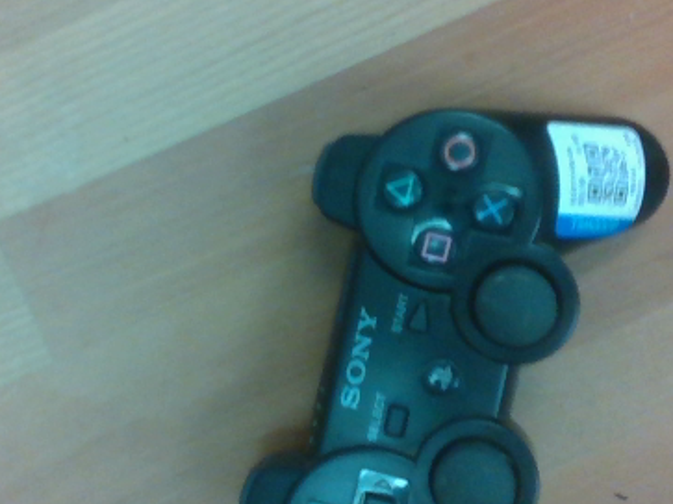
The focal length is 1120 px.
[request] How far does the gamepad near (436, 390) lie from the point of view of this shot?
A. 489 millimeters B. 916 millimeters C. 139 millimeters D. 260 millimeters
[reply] D. 260 millimeters
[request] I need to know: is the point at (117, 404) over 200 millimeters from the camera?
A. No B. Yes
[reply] B. Yes
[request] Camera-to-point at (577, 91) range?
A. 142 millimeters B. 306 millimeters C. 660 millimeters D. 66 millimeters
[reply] B. 306 millimeters
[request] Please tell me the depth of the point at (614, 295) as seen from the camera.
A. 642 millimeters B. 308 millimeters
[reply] B. 308 millimeters
